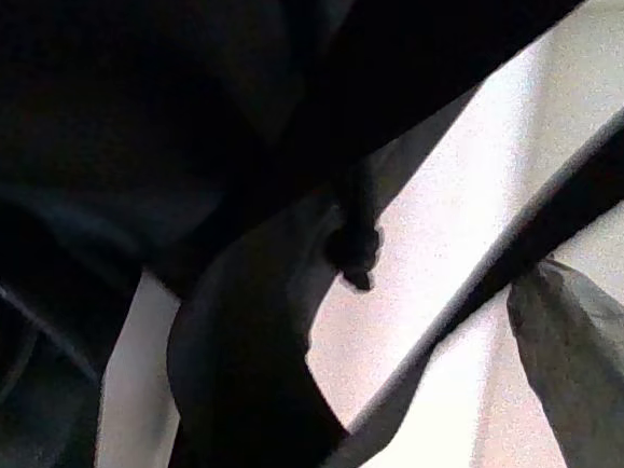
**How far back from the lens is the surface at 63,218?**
I'd say 12.1 cm.

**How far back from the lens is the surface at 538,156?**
I'd say 70.1 cm.

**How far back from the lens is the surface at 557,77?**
I'd say 70.7 cm.

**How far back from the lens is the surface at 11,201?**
I'd say 11.2 cm.

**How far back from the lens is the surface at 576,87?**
I'd say 69.9 cm.

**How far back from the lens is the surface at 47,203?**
I'd say 11.7 cm.

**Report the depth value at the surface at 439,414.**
55.7 cm.

